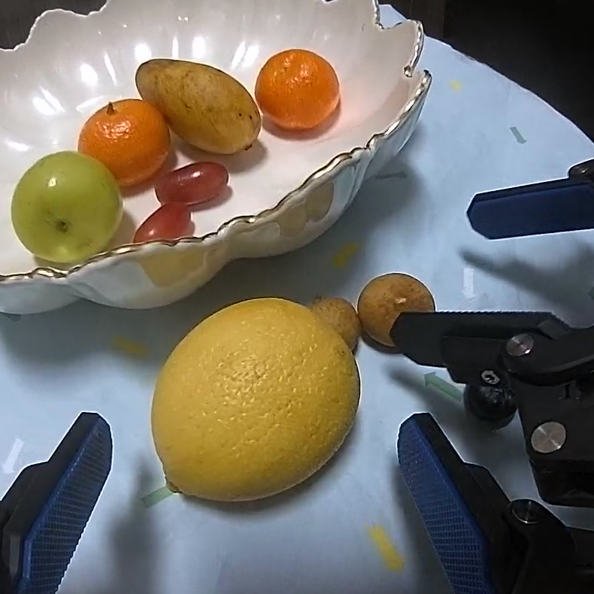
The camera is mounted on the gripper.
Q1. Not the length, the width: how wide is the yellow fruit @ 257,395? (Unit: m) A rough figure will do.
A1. 0.06 m.

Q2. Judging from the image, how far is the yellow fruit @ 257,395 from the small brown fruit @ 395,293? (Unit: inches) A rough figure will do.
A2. 3 in.

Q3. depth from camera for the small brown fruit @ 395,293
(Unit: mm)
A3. 150 mm.

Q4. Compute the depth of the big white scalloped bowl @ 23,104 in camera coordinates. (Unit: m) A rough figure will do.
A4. 0.26 m.

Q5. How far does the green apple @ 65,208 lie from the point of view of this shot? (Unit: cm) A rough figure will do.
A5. 17 cm.

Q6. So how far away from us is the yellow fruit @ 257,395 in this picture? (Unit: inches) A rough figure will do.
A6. 4 in.

